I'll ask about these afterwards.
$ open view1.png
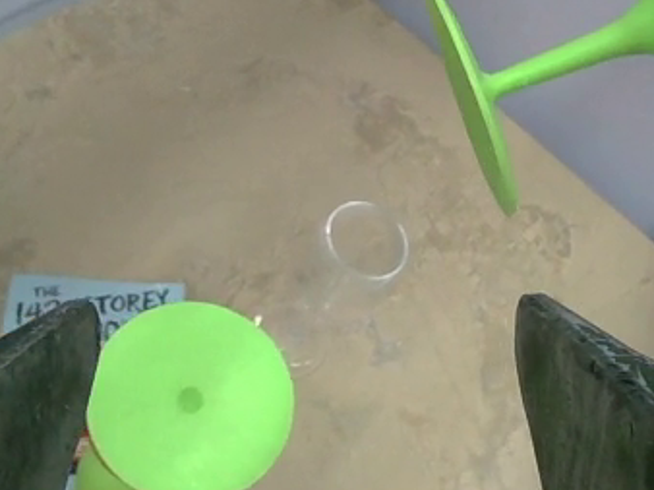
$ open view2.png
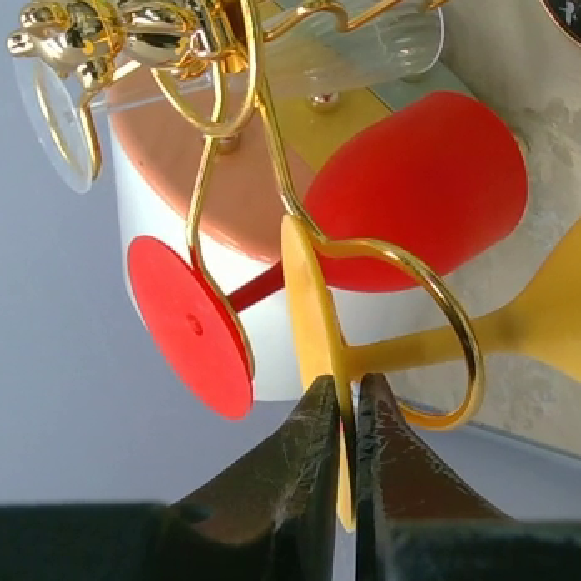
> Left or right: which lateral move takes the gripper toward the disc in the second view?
left
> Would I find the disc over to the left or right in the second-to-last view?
left
